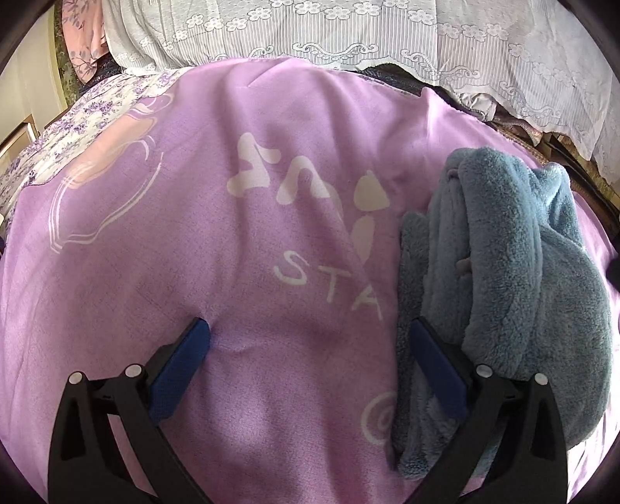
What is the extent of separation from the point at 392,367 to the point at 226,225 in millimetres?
118

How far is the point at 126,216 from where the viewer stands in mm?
138

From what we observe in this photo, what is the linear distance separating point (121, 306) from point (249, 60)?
1.551 ft

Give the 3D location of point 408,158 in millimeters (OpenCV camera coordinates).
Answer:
(96, -91, 206)

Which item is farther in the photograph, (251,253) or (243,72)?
(243,72)

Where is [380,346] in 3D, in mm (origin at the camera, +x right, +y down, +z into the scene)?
(33, 45, 104)

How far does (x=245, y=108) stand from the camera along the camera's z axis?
8.66 inches

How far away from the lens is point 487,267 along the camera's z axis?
8.0 cm

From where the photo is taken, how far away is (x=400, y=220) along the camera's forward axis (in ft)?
0.533

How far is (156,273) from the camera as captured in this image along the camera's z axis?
0.113m

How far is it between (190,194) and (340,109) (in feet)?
0.618

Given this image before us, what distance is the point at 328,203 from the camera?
14.5cm

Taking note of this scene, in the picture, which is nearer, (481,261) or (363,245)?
(481,261)

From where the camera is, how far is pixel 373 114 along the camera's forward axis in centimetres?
25.2

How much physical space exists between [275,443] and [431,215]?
154mm

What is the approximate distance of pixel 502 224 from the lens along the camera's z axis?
0.256ft

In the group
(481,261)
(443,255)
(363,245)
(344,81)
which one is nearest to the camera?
(481,261)

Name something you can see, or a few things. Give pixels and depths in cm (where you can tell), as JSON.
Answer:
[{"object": "purple blanket", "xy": [194, 233], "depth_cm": 13.1}, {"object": "floral sheet", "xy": [77, 124]}, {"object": "fluffy blue garment", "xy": [524, 272]}]
